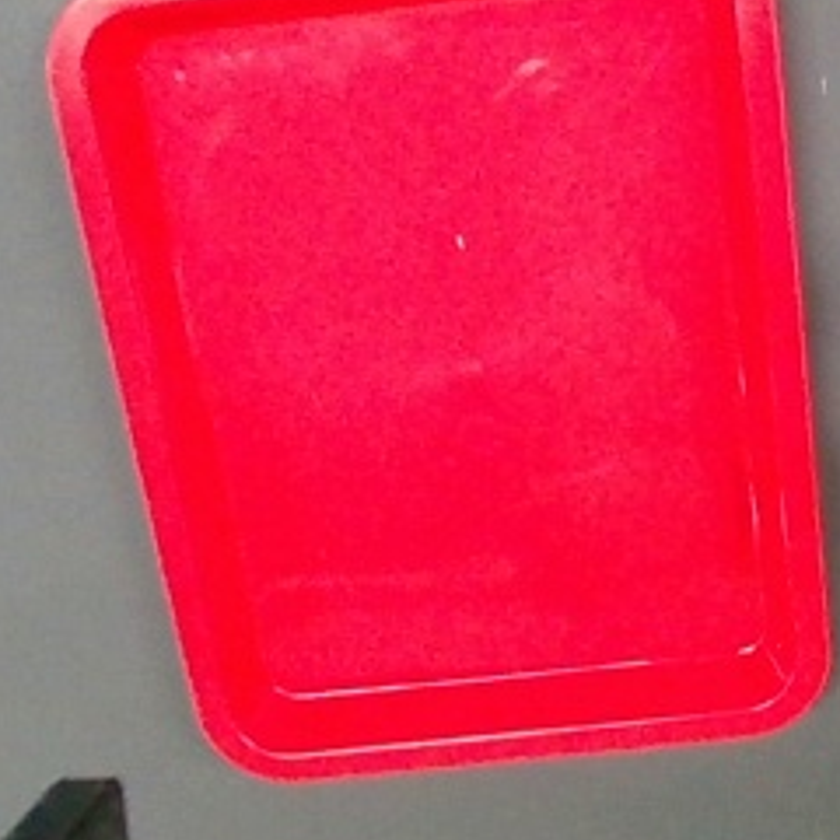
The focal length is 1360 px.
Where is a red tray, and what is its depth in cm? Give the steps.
Location: (439, 204)
Edge pixels: (124, 396), (800, 306)
Apparent size = sqrt((800 - 124)^2 + (396 - 306)^2) = 682 px
True size: about 26.4 cm
Depth = focal length * true size / apparent size = 1360 * 26.4 / 682 = 52.6 cm
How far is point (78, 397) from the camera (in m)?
0.552
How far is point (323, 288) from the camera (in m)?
0.535
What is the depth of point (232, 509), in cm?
56.0
